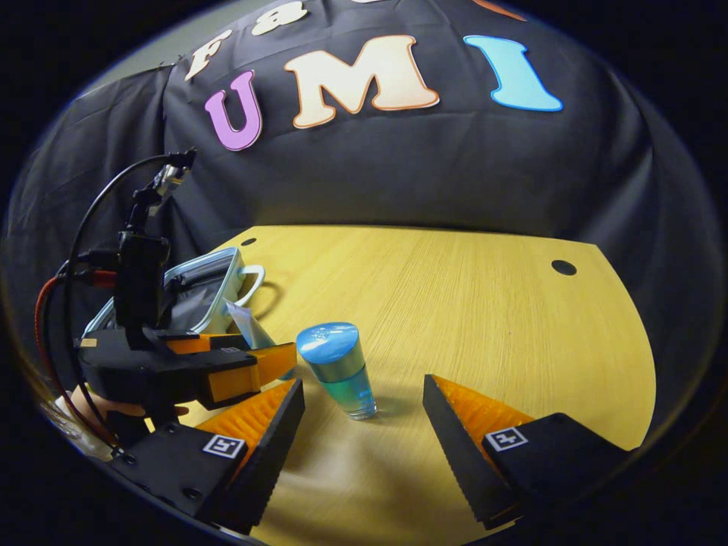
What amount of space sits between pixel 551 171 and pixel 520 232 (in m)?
0.200

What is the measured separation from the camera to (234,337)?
0.241m

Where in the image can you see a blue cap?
(337,371)

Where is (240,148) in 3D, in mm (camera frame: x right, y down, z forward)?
(-417, -486, 646)

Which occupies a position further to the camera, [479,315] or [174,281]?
[174,281]

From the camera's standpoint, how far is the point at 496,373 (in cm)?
23.7

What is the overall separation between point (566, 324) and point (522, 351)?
10.4 centimetres

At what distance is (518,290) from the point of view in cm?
35.7

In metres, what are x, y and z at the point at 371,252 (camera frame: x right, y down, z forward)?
(0.018, -0.054, 0.553)

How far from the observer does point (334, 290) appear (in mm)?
444

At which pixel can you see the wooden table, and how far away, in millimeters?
(452, 303), 363 millimeters

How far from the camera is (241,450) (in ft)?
0.193

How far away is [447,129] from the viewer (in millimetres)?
430

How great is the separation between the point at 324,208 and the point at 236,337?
554 millimetres

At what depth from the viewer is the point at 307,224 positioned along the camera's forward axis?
31.77 inches

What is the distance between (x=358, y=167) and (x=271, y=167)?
0.988ft

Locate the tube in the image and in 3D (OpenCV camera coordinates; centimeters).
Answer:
(247,326), at (-12.3, 6.3, 23.2)

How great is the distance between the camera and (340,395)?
0.525 ft

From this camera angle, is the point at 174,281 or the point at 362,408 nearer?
the point at 362,408

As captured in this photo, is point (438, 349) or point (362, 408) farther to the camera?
point (438, 349)
